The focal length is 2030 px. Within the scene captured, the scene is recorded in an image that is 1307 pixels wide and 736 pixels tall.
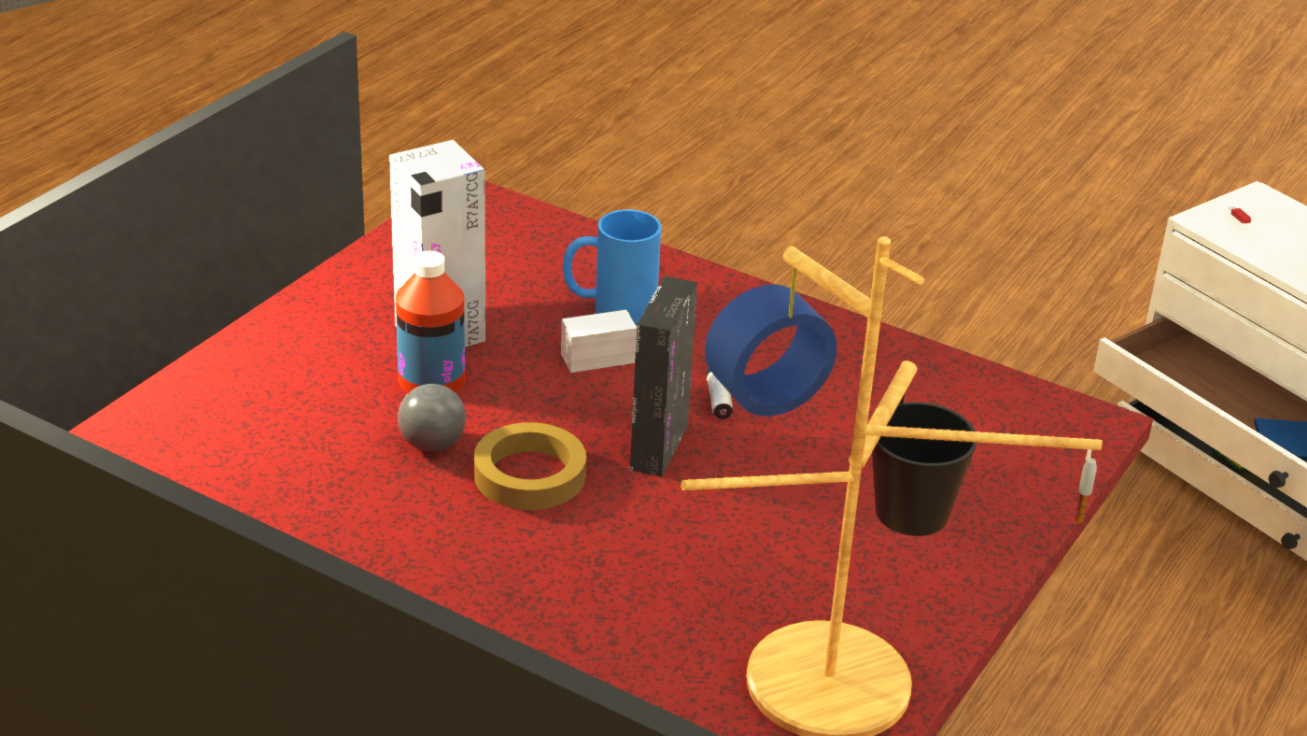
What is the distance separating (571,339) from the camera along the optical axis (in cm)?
209.2

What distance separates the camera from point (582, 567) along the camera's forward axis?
73.23 inches

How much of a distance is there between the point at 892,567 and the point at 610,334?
412 millimetres

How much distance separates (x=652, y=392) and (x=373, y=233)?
21.50 inches

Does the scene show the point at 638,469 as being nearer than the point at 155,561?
No

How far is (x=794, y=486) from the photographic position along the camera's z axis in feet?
6.478

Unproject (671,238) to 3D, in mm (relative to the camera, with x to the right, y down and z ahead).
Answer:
(37, -263, 4124)

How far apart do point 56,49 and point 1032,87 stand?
7.468ft

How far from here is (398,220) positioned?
2085mm

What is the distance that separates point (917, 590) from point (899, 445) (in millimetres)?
217

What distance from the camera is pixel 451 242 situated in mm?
2065

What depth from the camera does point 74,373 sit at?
87.43 inches

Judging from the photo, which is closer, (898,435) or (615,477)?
(898,435)

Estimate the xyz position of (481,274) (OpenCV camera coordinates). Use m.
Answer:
(-0.179, -0.097, 2.107)

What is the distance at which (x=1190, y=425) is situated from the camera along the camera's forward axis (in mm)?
3327

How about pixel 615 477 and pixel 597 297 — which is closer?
pixel 615 477

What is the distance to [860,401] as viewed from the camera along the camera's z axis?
1572 mm
